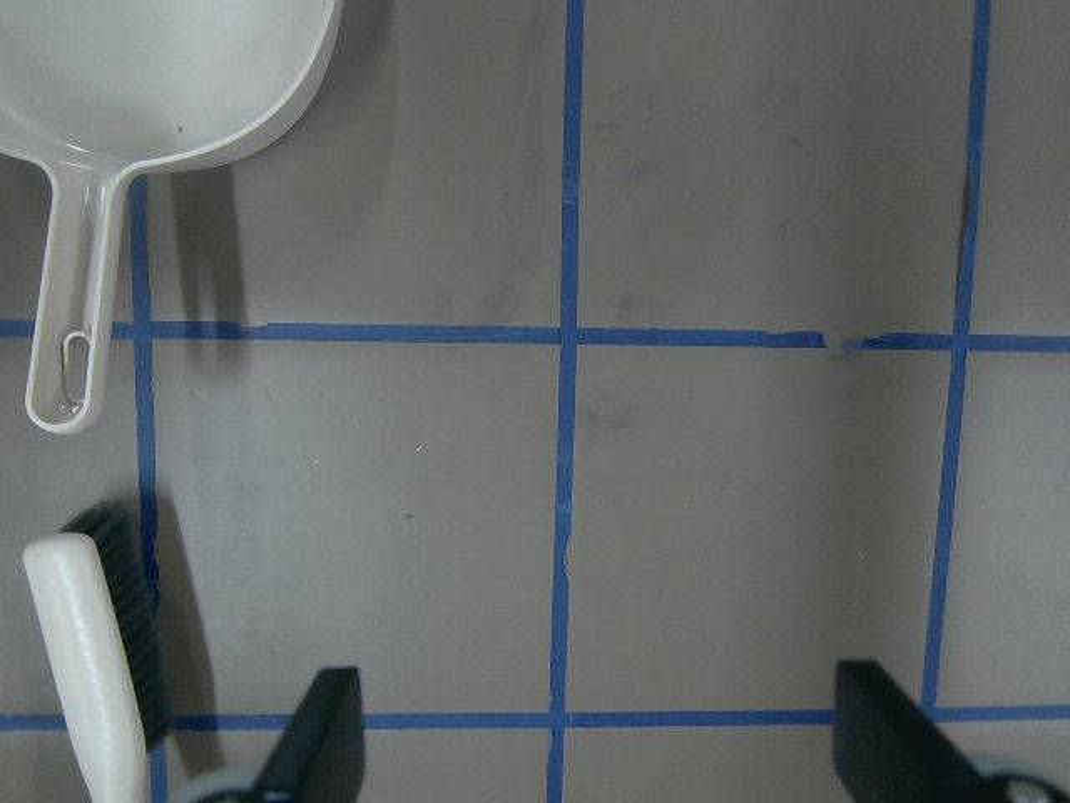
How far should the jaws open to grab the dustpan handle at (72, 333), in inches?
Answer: 1.2 inches
